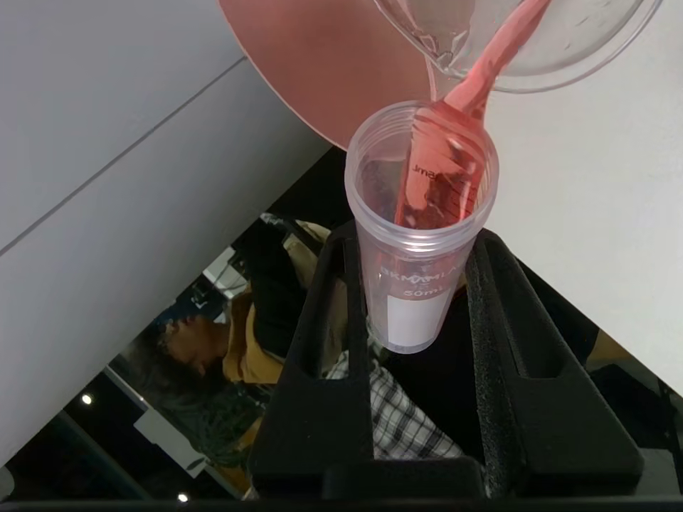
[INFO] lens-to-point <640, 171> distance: 9.2 inches.
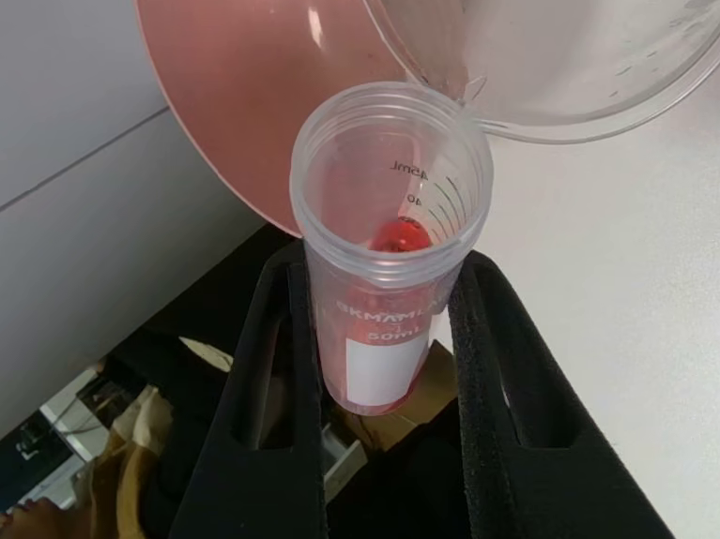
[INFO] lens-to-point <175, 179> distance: 20.9 inches.
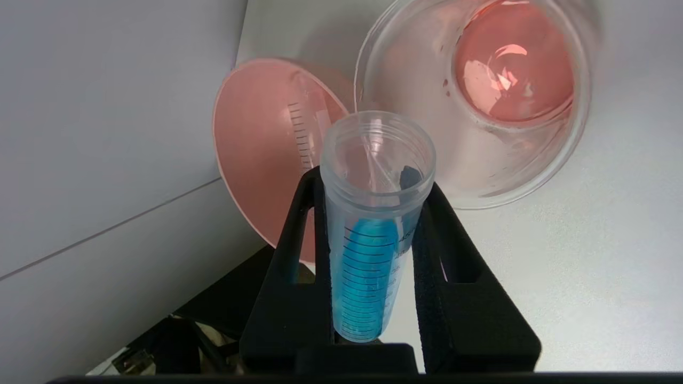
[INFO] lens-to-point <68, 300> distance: 14.8 inches.
